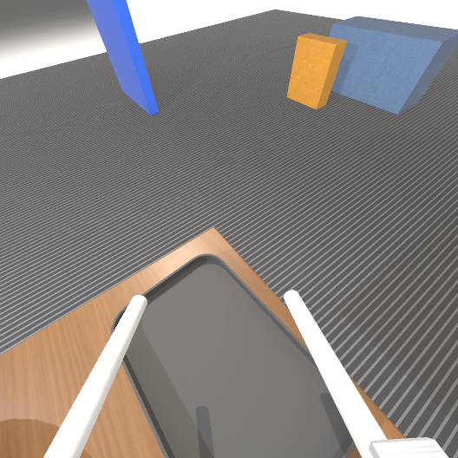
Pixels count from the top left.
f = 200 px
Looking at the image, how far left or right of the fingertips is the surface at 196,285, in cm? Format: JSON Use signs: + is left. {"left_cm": 2}
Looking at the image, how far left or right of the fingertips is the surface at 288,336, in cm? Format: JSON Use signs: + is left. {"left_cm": -7}
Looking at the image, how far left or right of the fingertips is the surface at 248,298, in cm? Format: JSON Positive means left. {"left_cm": -4}
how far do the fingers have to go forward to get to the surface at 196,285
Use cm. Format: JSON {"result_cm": 9}
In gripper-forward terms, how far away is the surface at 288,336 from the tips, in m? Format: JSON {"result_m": 0.03}
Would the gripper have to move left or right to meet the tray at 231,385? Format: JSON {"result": "right"}
